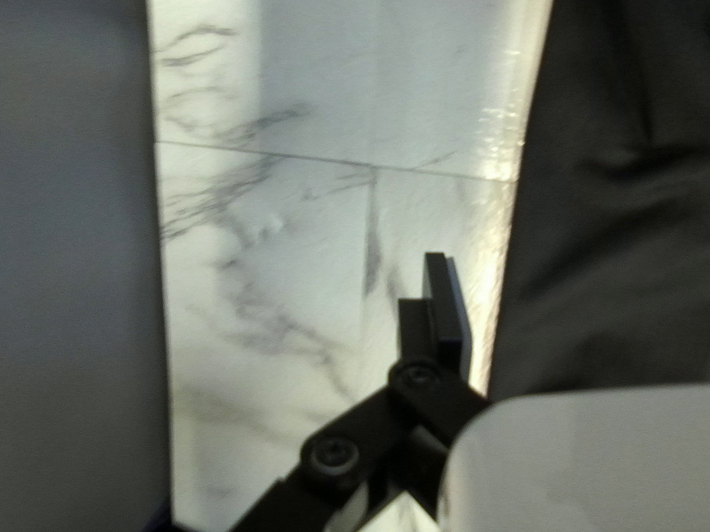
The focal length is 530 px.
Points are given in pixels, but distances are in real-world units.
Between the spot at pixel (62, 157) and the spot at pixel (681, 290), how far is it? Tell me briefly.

Looks like 13.5 inches.

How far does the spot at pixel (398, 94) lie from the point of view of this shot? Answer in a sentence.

The camera is 11.1 inches from the spot at pixel (398, 94).

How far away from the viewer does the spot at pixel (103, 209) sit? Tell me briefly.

14.0 inches or so.

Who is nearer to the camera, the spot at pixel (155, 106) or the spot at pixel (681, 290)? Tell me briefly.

the spot at pixel (681, 290)

